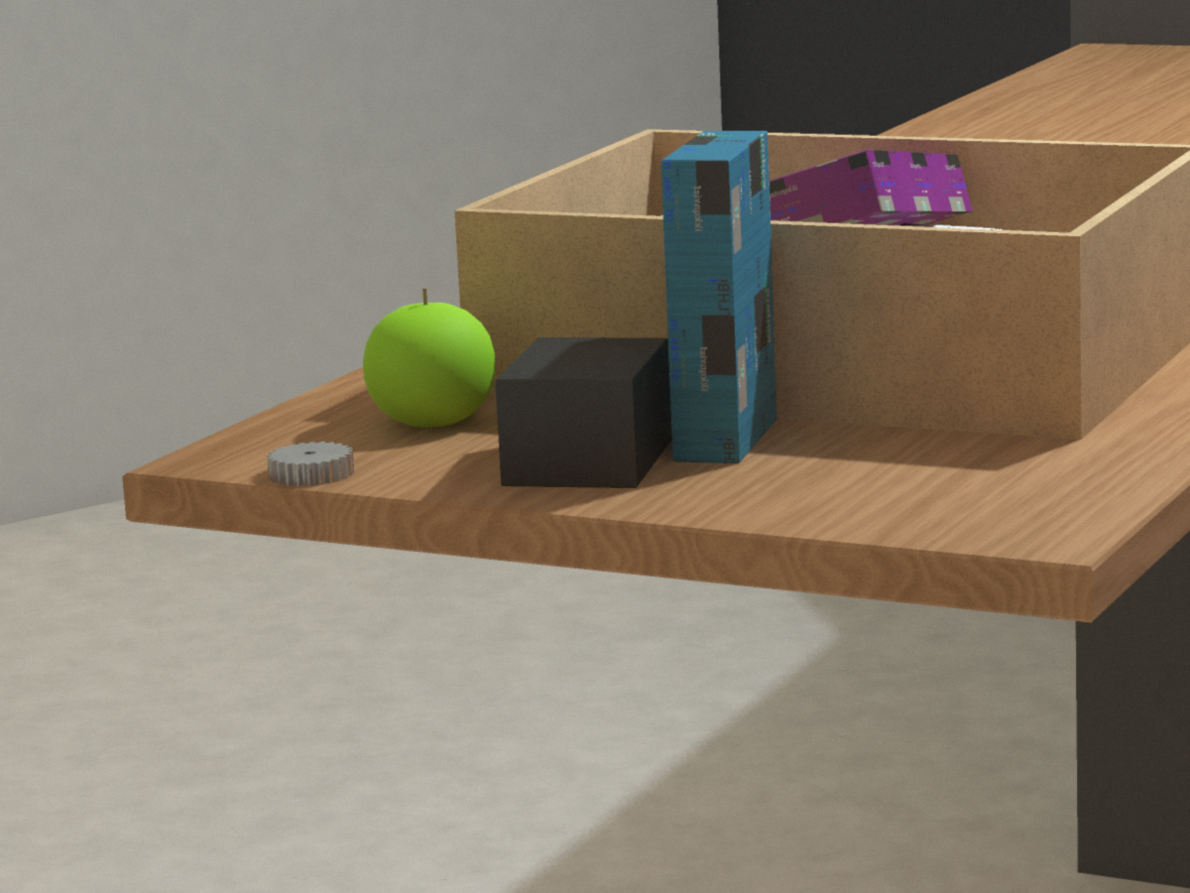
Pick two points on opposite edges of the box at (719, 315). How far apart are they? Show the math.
True span ~ 19.5 cm
Edge pixels: (713, 131), (724, 463)
Span in the image = sqrt((724 - 713)**2 + (463 - 131)**2) = 332 px
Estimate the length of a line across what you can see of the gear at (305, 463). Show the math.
True span ~ 4.9 cm
Edge pixels: (268, 467), (353, 460)
Span in the image = sqrt((353 - 268)**2 + (467 - 460)**2) = 85 px
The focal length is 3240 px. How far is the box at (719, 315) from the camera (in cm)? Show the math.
Depth = focal length * true span / span in the image = 3240 * 19.5 / 332 = 190.3 cm
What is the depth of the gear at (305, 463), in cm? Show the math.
Depth = focal length * true span / span in the image = 3240 * 4.9 / 85 = 186.8 cm
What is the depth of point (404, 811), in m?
3.933
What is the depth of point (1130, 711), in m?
3.573
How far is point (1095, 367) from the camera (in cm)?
189.7
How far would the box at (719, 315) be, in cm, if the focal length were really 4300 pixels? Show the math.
Depth = focal length * true span / span in the image = 4300 * 19.5 / 332 = 252.6 cm
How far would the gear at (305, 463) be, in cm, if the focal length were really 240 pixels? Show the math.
Depth = focal length * true span / span in the image = 240 * 4.9 / 85 = 13.8 cm
